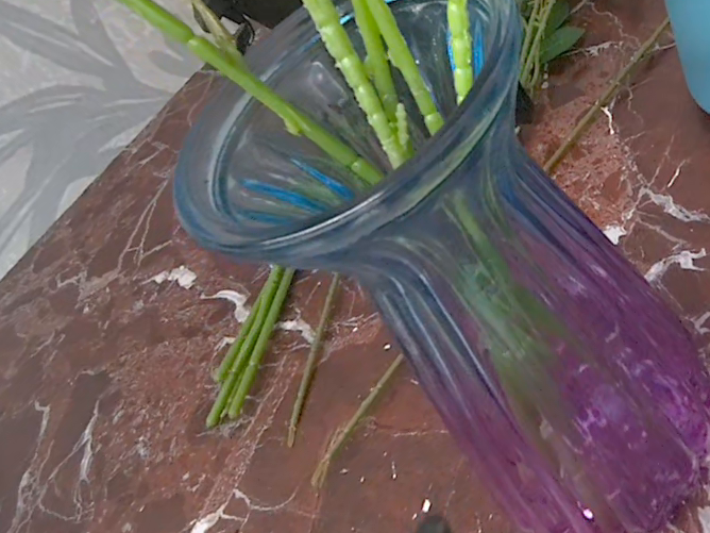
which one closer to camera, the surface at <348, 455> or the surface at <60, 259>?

The surface at <348, 455> is nearer.

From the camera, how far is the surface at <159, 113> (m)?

0.807 metres, roughly.

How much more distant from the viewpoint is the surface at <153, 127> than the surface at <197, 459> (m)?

My estimate is 0.304 metres.

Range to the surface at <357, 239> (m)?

Its depth is about 0.171 metres.

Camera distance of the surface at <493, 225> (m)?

Roughly 0.192 metres.

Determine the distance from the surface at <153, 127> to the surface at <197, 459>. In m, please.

~0.398 metres

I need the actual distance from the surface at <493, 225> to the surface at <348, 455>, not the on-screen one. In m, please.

They're about 0.256 metres apart.

